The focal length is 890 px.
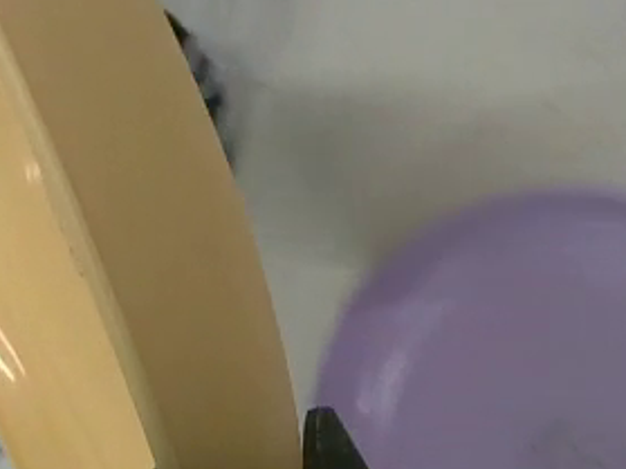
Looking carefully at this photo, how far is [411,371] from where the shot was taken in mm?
325

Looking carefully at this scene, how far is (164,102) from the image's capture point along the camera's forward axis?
3.73 inches

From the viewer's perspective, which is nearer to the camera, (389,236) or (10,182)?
(10,182)

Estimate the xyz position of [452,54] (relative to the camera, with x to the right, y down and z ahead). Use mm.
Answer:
(49, -62, 317)

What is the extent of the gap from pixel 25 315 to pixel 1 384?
0.079 ft

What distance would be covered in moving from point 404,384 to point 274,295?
0.077m

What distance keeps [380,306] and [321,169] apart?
6.1 cm

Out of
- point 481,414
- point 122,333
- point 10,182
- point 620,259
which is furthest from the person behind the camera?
point 481,414

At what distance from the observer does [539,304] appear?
0.292 meters

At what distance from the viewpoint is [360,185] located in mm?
345

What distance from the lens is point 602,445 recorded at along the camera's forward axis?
0.277m

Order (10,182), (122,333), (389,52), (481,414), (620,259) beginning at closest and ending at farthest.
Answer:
(122,333)
(10,182)
(620,259)
(481,414)
(389,52)

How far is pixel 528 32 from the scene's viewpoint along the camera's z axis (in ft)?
0.979

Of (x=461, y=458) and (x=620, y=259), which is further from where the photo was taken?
(x=461, y=458)

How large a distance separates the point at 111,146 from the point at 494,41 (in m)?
0.242

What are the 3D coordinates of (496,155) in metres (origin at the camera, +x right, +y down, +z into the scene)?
(0.062, -0.026, 0.306)

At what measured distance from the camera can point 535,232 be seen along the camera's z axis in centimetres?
29.4

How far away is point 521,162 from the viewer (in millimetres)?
300

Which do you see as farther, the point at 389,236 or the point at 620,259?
the point at 389,236

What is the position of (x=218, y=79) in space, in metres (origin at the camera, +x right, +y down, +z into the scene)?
(-0.041, -0.067, 0.397)

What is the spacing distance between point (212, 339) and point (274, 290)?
28.3 centimetres

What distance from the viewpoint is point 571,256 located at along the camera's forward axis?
0.286 m

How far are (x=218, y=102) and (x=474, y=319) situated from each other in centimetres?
15.9
